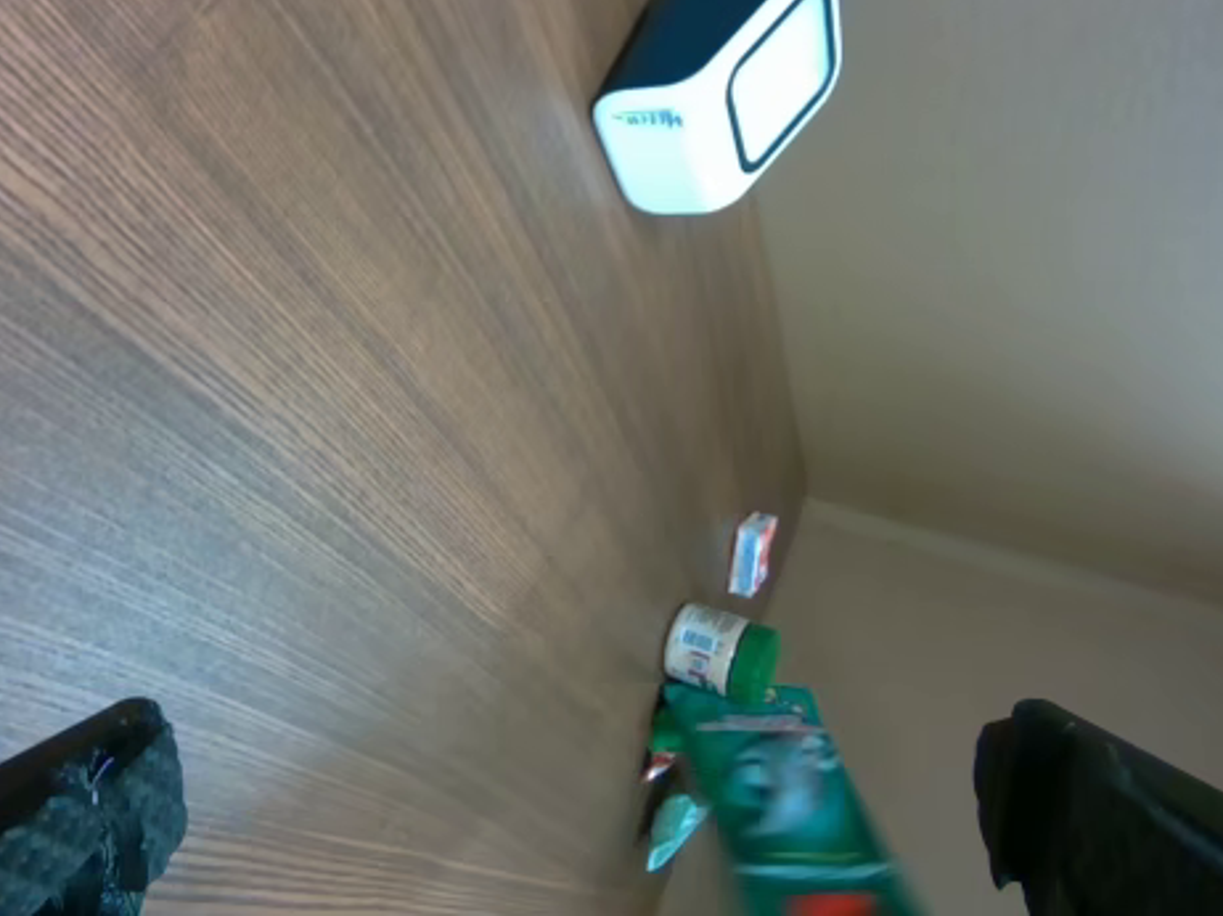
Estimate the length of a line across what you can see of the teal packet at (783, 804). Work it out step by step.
Physical size ≈ 9.8 cm
Endpoints: (723, 835), (846, 772)
Apparent size = sqrt((846 - 723)^2 + (835 - 772)^2) = 138 px
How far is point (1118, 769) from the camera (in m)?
0.08
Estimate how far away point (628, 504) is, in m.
0.59
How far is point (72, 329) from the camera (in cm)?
22.5
